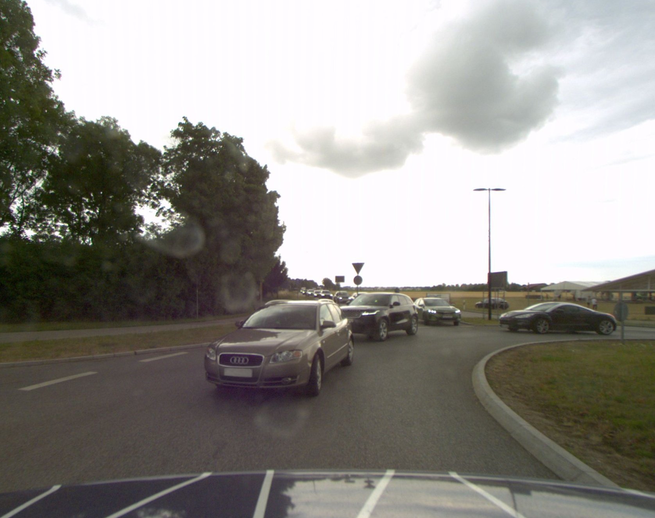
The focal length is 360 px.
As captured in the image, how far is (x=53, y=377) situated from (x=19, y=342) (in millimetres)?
6159

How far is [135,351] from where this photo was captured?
370 inches

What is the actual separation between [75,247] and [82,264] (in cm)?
106

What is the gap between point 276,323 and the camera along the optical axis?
7073mm

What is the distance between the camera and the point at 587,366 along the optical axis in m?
8.63

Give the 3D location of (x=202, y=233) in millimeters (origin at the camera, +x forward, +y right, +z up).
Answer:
(21989, -8111, 1648)

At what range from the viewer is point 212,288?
853 inches

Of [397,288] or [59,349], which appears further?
[397,288]

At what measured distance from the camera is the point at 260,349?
5.23 metres

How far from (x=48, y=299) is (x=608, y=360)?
21.0m

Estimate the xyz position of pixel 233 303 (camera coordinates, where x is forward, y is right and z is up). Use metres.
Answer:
(25.88, -7.28, -3.35)

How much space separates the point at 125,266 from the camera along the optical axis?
1677 cm

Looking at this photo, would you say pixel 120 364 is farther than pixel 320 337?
Yes

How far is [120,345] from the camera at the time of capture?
10445mm

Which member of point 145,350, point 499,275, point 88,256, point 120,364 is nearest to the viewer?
point 120,364

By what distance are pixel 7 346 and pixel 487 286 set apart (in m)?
25.0

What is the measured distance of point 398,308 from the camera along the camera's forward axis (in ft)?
43.6

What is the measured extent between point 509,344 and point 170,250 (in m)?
15.6

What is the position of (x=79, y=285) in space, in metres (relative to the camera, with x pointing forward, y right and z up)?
(15.76, -12.31, -1.26)

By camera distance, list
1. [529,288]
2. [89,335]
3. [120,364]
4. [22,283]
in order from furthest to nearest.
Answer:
[529,288] → [22,283] → [89,335] → [120,364]

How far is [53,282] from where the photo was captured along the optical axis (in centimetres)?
1528

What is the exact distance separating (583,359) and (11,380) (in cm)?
1312

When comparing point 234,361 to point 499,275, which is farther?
point 499,275
